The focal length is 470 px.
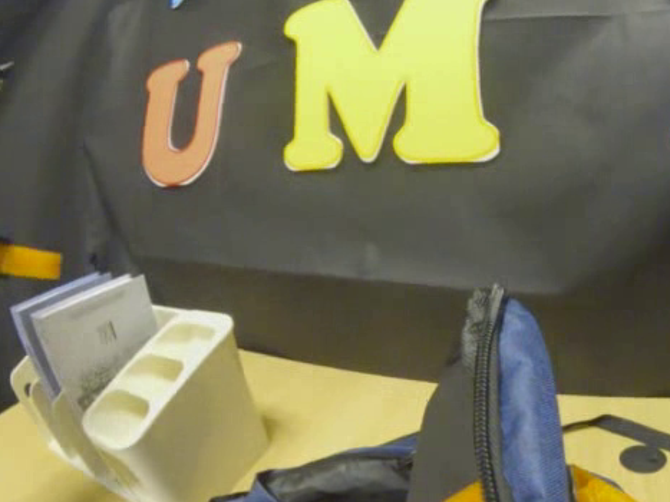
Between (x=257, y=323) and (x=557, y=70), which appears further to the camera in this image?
(x=257, y=323)

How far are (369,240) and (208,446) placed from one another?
0.36 meters

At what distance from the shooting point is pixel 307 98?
0.68 meters

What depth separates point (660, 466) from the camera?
350 millimetres

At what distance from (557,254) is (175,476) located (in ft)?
1.59

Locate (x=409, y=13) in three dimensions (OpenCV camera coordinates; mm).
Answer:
(65, -360, 561)

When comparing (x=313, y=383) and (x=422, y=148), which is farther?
(x=313, y=383)

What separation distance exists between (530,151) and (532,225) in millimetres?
97

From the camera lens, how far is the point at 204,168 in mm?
858

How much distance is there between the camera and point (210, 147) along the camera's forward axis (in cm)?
84.5

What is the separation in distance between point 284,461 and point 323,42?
640 millimetres

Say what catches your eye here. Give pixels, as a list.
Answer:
- floppy schoolbag [521,423]

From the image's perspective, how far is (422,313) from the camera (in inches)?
23.81

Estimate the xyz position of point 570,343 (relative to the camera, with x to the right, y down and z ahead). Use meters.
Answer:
(0.277, 0.125, 0.500)

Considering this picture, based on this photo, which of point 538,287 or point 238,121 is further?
point 238,121

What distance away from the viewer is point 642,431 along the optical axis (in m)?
0.41

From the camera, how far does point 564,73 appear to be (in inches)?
17.41

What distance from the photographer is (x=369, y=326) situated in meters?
0.67
